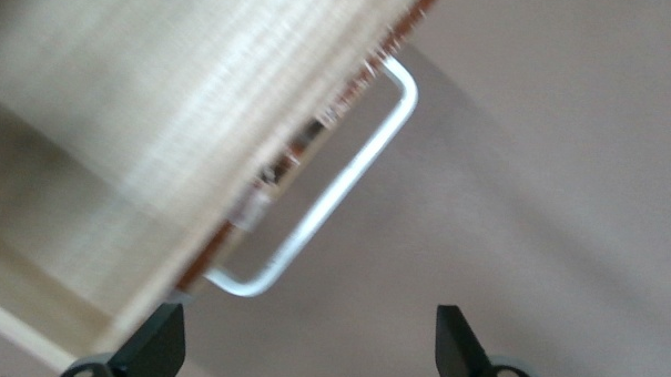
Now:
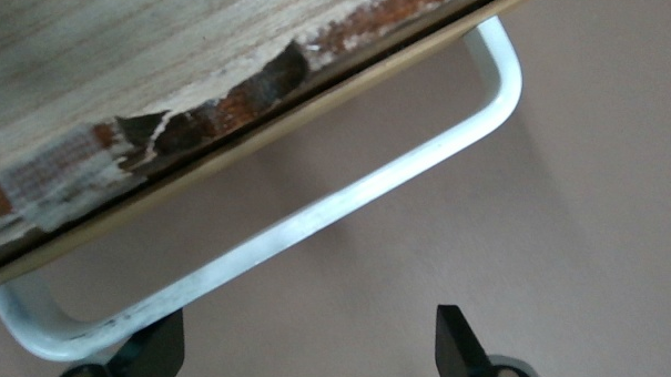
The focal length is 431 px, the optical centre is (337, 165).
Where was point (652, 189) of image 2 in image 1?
[493, 36]
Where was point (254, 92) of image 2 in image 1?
moved
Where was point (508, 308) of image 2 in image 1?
[428, 151]
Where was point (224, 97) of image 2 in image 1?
moved
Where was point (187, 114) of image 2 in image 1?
moved
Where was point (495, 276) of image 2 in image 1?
[412, 133]
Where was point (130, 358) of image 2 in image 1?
on the gripper
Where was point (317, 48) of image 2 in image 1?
moved
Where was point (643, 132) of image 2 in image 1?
[474, 0]
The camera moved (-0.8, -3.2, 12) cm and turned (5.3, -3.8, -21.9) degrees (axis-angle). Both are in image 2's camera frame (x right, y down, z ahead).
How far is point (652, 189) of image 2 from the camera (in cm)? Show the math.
Match in image 1: (493, 36)
Lens distortion: small
Without the rotation = (493, 36) rotated by (-5.3, 3.8, 21.9) degrees = (553, 147)
Disparity in x = 553 - 652 = -99 px
Pixels from centre = 553 - 337 = 216 px
Depth = (focal length × move right - pixels from centre × move ahead) / disparity = (431 × (-0.8) - 216 × 12) / (-99) = (-344.8 - 2592) / (-99) = -2936.8 / (-99) = 29.7 cm
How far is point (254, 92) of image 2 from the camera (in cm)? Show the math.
Match in image 1: it moved, so can't triangulate
Depth ≈ 9.0 cm
